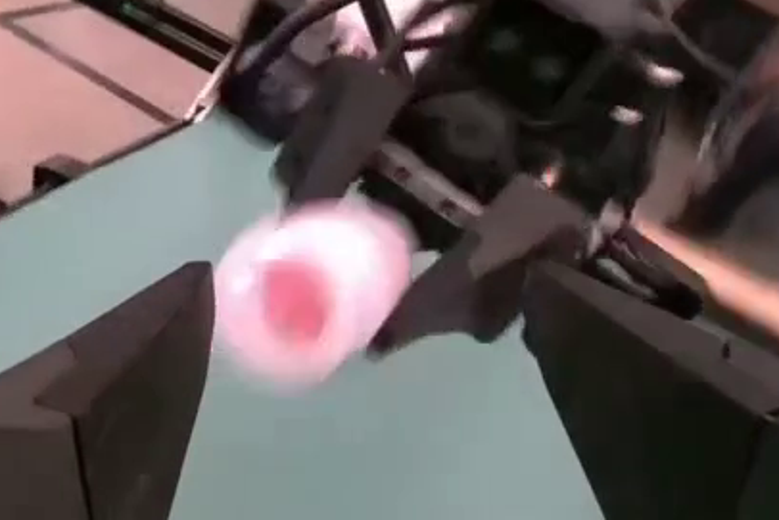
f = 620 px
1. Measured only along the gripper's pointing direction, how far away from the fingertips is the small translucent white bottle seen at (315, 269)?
20 mm
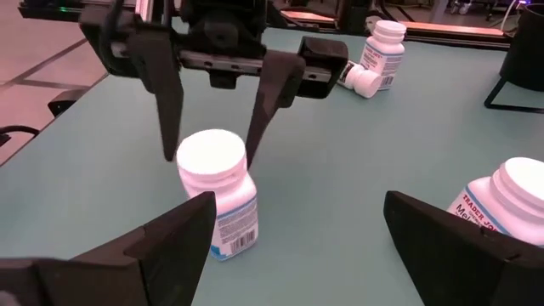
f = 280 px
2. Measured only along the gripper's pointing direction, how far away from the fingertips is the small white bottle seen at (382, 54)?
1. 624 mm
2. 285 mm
2. 285 mm
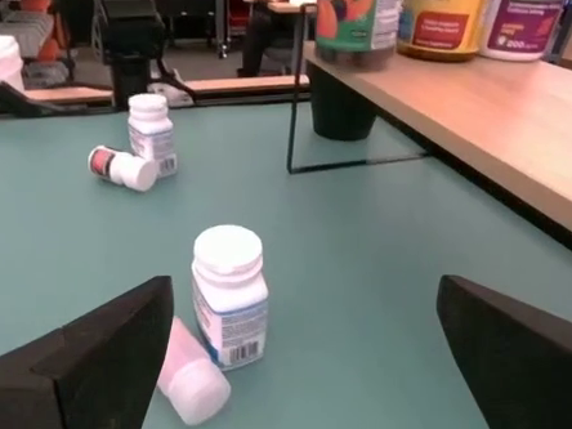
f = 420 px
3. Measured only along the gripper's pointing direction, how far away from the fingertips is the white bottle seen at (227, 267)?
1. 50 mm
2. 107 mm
2. 107 mm
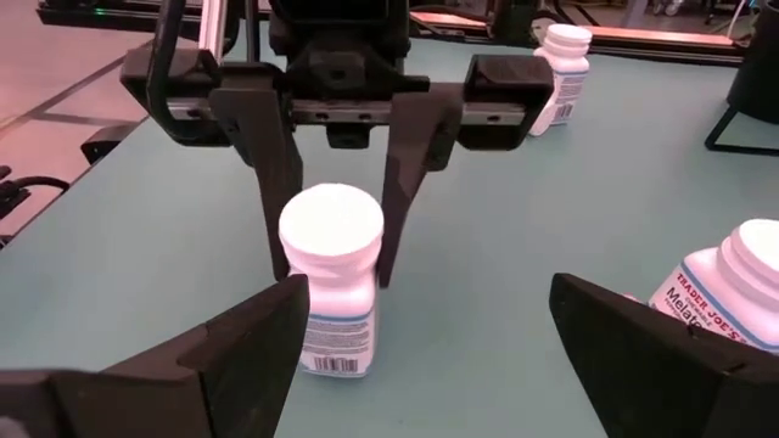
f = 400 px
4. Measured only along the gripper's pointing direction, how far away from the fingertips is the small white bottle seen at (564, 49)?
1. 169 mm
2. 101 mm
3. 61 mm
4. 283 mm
4. 283 mm
